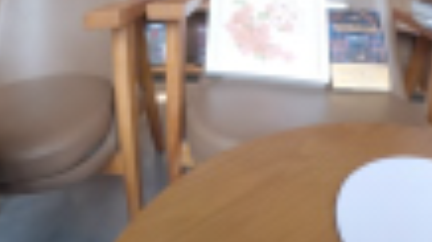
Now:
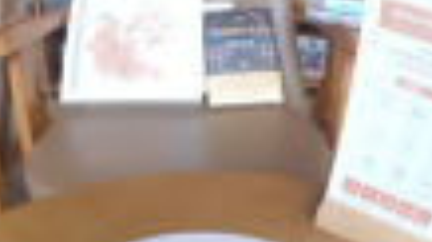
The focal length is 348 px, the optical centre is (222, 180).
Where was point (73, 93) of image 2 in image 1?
[215, 64]
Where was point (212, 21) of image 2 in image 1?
[333, 17]
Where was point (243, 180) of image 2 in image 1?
[418, 132]
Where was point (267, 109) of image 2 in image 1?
[378, 95]
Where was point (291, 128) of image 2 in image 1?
[403, 111]
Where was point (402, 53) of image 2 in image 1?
out of view
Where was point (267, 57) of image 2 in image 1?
[378, 52]
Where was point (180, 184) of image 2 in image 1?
[381, 130]
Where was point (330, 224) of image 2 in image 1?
out of view
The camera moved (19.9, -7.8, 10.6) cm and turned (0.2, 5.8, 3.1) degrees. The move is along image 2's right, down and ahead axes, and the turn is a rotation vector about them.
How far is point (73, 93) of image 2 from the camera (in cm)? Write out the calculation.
In image 1: (215, 64)
Lens distortion: too large to triangulate
Estimated depth ≈ 66.0 cm
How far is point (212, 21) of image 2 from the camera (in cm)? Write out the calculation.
In image 1: (333, 17)
Lens distortion: too large to triangulate
Estimated depth ≈ 68.7 cm
